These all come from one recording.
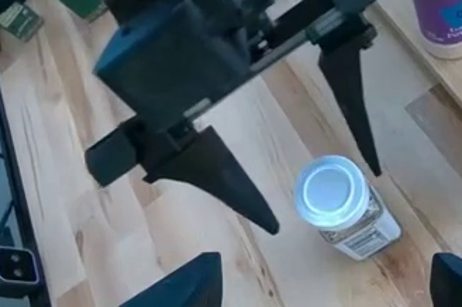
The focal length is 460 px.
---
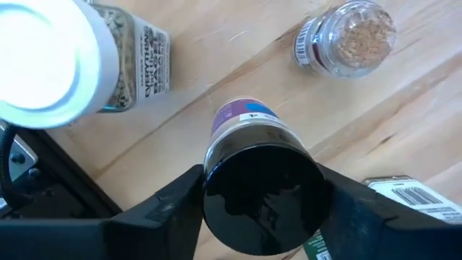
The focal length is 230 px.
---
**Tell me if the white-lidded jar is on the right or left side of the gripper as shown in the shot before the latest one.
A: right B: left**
A

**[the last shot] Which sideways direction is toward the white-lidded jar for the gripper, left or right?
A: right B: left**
B

